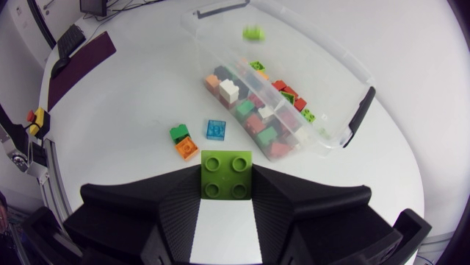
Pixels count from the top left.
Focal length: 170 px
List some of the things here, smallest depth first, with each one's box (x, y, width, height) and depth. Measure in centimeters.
- white toy brick: [219, 80, 20, 24]; 28.3 cm
- orange toy brick: [175, 136, 24, 24]; 29.1 cm
- blue translucent toy brick: [206, 120, 19, 21]; 30.2 cm
- orange toy brick: [294, 98, 13, 14]; 31.7 cm
- orange toy brick: [205, 74, 16, 22]; 32.3 cm
- orange toy brick: [272, 80, 14, 11]; 33.7 cm
- clear plastic box: [181, 0, 194, 160]; 34.9 cm

